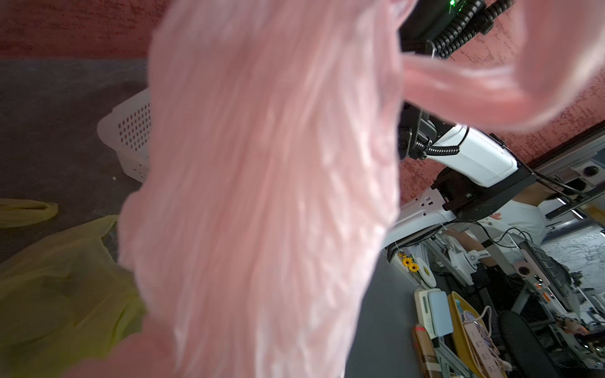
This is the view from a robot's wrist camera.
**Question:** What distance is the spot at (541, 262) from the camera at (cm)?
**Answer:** 50.2 cm

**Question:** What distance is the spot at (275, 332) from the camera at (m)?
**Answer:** 0.061 m

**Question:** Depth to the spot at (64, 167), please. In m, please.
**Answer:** 0.355 m

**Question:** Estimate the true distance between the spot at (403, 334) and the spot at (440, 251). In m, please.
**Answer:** 0.735 m

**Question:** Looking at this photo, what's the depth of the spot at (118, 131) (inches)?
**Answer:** 14.2 in

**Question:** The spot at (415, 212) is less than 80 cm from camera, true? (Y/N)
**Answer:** Y

